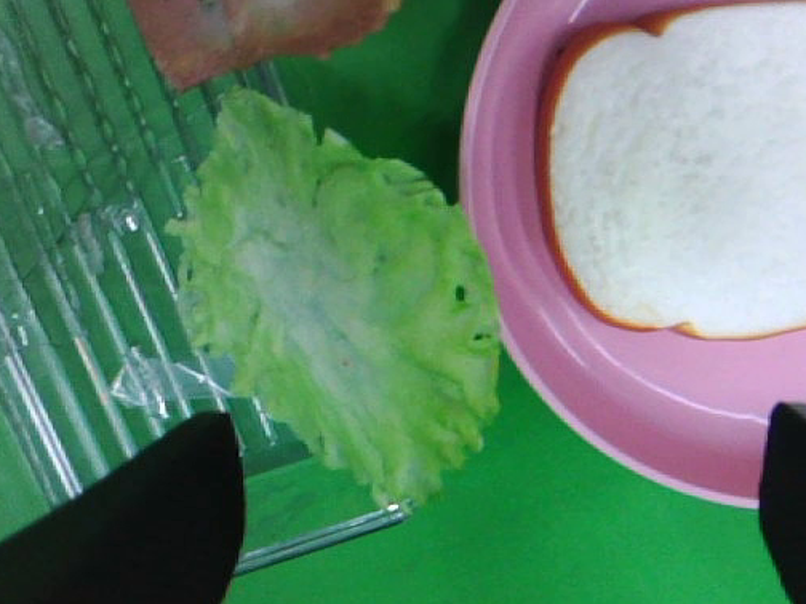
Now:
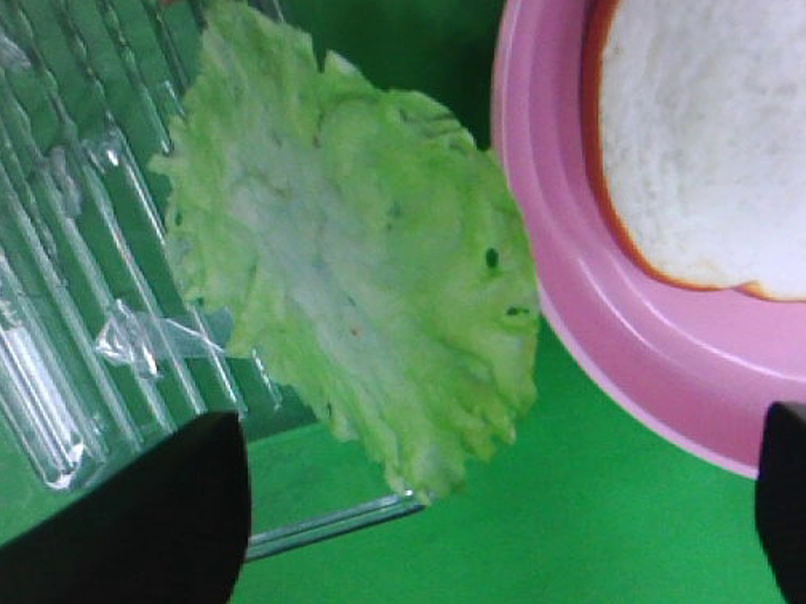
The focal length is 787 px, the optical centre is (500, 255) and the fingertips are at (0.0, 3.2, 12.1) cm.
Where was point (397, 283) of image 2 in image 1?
[382, 318]
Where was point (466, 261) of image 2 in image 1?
[439, 296]
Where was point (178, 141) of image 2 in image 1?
[191, 207]
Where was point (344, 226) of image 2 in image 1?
[338, 272]
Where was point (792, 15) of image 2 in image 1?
[704, 99]
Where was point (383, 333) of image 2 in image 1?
[369, 362]
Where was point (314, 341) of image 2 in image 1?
[309, 375]
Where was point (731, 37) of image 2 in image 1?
[656, 117]
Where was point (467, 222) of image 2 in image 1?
[440, 264]
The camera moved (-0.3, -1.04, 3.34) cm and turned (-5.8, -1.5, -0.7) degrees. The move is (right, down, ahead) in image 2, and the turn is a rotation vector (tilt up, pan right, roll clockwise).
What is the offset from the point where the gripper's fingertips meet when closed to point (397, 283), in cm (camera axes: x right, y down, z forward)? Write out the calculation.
In image 1: (382, 318)
Lens distortion: small
Without the rotation = (382, 318) rotated by (5.8, 1.5, 0.7) degrees = (403, 237)
Shift in y = 237 - 283 = -46 px
Pixels from centre = 237 - 255 = -18 px
Depth = (focal length * move down - pixels from centre * move ahead) / shift = (787 * (-1.04) - (-18) * 3.34) / (-46) = (-818.48 - (-60.12)) / (-46) = -758.36 / (-46) = 16.5 cm
Right of the camera = (x - centre x) * depth / focal length = (397 - 500) * 16.5 / 787 = -2.2 cm
Down from the camera = (y - centre y) * depth / focal length = (283 - 255) * 16.5 / 787 = 0.6 cm
Offset = (right, down, depth) - fingertips = (-2.2, 0.6, 16.5) - (0.0, 3.2, 12.1) = (-2.2, -2.6, 4.4) cm
Would closing now pinch that exact spot? no
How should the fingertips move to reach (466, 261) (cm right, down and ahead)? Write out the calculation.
In image 1: (439, 296)
Lens distortion: small
Without the rotation = (439, 296) rotated by (5.8, 1.5, 0.7) degrees = (460, 216)
Shift in y = 216 - 261 = -45 px
Pixels from centre = 216 - 255 = -39 px
Depth = (focal length * move down - pixels from centre * move ahead) / shift = (787 * (-1.04) - (-39) * 3.34) / (-45) = (-818.48 - (-130.26)) / (-45) = -688.22 / (-45) = 15.3 cm
Right of the camera = (x - centre x) * depth / focal length = (466 - 500) * 15.3 / 787 = -0.7 cm
Down from the camera = (y - centre y) * depth / focal length = (261 - 255) * 15.3 / 787 = 0.1 cm
Offset = (right, down, depth) - fingertips = (-0.7, 0.1, 15.3) - (0.0, 3.2, 12.1) = (-0.7, -3.1, 3.2) cm
Would closing now pinch that exact spot? no
